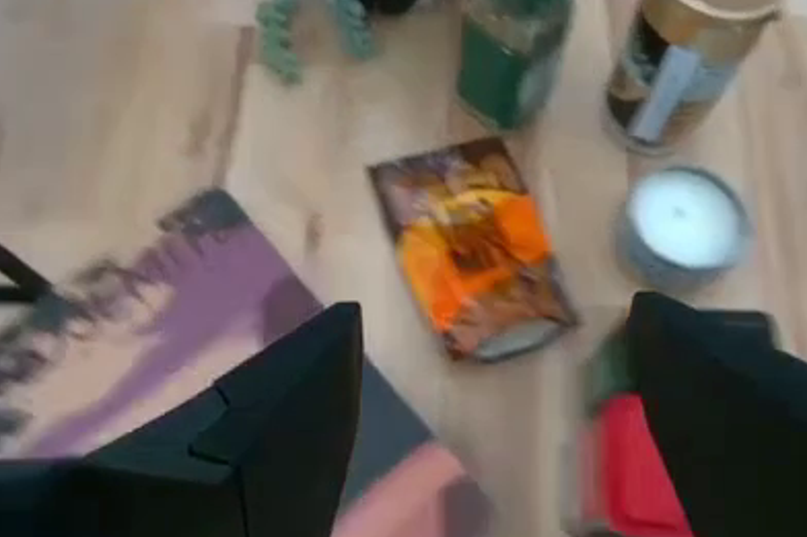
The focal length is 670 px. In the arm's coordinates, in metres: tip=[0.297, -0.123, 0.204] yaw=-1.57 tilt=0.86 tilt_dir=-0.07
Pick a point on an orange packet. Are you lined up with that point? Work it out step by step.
Orange packet: pixel (472, 247)
Going straight down, the gripper lands at: (421, 490)
Gap right in the image ≈ 0.024 m
Gap up in the image ≈ 0.114 m
Image right, in the arm's axes = (cos(yaw), sin(yaw)) = (cos(-1.57), sin(-1.57)) = (0.001, -1.000)
Image up, in the arm's axes = (-sin(yaw), cos(yaw)) = (1.000, 0.001)
Move = gap right × image right + gap up × image up = 0.024 × (0.001, -1.000) + 0.114 × (1.000, 0.001) = (0.114, -0.024) m
New position = tip + move = (0.297, -0.123) + (0.114, -0.024) = (0.411, -0.147) m
Distance to move = √(0.114² + (-0.024)²) = 0.116 m
Lined up (within 0.02 m)? 0.116 ≥ 0.02, so no
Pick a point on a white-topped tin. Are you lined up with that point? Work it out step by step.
White-topped tin: pixel (684, 225)
Going straight down, the gripper lands at: (421, 490)
Gap right in the image ≈ 0.128 m
Gap up in the image ≈ 0.122 m
Image right, in the arm's axes = (cos(yaw), sin(yaw)) = (cos(-1.57), sin(-1.57)) = (0.001, -1.000)
Image up, in the arm's axes = (-sin(yaw), cos(yaw)) = (1.000, 0.001)
Move = gap right × image right + gap up × image up = 0.128 × (0.001, -1.000) + 0.122 × (1.000, 0.001) = (0.122, -0.128) m
New position = tip + move = (0.297, -0.123) + (0.122, -0.128) = (0.419, -0.251) m
Distance to move = √(0.122² + (-0.128)²) = 0.177 m
Lined up (within 0.02 m)? 0.177 ≥ 0.02, so no
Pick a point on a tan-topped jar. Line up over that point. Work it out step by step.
Tan-topped jar: pixel (690, 29)
Going straight down, the gripper lands at: (421, 490)
Gap right in the image ≈ 0.112 m
Gap up in the image ≈ 0.182 m
Image right, in the arm's axes = (cos(yaw), sin(yaw)) = (cos(-1.57), sin(-1.57)) = (0.001, -1.000)
Image up, in the arm's axes = (-sin(yaw), cos(yaw)) = (1.000, 0.001)
Move = gap right × image right + gap up × image up = 0.112 × (0.001, -1.000) + 0.182 × (1.000, 0.001) = (0.182, -0.112) m
New position = tip + move = (0.297, -0.123) + (0.182, -0.112) = (0.479, -0.235) m
Distance to move = √(0.182² + (-0.112)²) = 0.214 m
Lined up before the move (within 0.02 m)? 0.214 ≥ 0.02, so no
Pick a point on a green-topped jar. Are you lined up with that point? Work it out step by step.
Green-topped jar: pixel (515, 23)
Going straight down, the gripper lands at: (421, 490)
Gap right in the image ≈ 0.037 m
Gap up in the image ≈ 0.193 m
Image right, in the arm's axes = (cos(yaw), sin(yaw)) = (cos(-1.57), sin(-1.57)) = (0.001, -1.000)
Image up, in the arm's axes = (-sin(yaw), cos(yaw)) = (1.000, 0.001)
Move = gap right × image right + gap up × image up = 0.037 × (0.001, -1.000) + 0.193 × (1.000, 0.001) = (0.193, -0.037) m
New position = tip + move = (0.297, -0.123) + (0.193, -0.037) = (0.490, -0.160) m
Distance to move = √(0.193² + (-0.037)²) = 0.197 m
Lined up (within 0.02 m)? 0.197 ≥ 0.02, so no
